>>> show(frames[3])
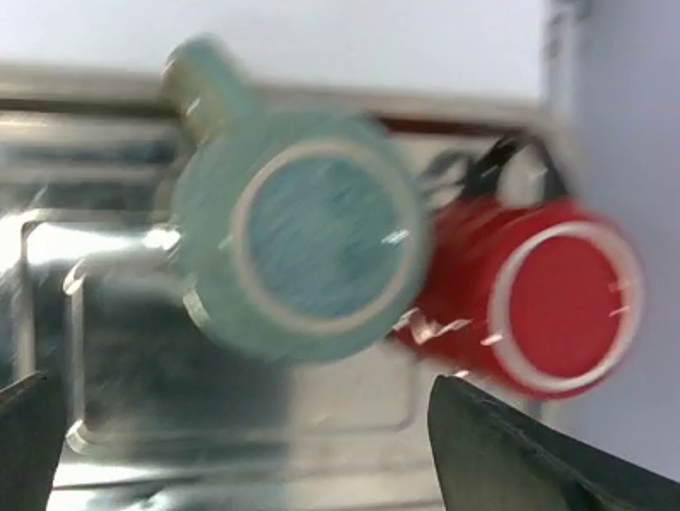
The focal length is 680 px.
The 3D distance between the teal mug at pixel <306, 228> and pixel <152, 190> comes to 97mm.
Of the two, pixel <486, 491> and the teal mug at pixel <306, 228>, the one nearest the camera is pixel <486, 491>.
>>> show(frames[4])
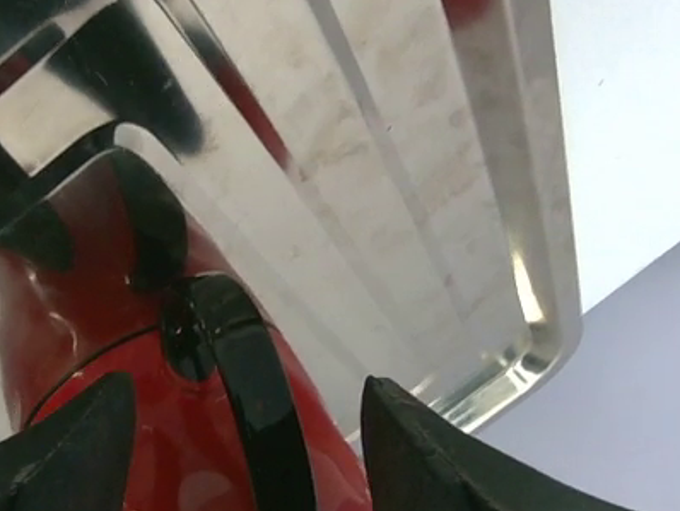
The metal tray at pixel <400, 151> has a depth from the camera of 177mm.
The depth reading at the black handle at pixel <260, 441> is 124mm.
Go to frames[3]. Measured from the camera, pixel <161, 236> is 312mm away.
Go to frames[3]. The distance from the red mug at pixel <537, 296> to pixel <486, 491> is 180mm.
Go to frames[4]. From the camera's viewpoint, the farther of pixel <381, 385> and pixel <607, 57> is pixel <607, 57>.
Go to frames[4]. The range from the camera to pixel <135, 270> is 154mm.
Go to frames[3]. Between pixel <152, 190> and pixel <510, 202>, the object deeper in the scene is pixel <510, 202>.
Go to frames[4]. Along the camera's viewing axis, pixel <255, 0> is 125mm out.
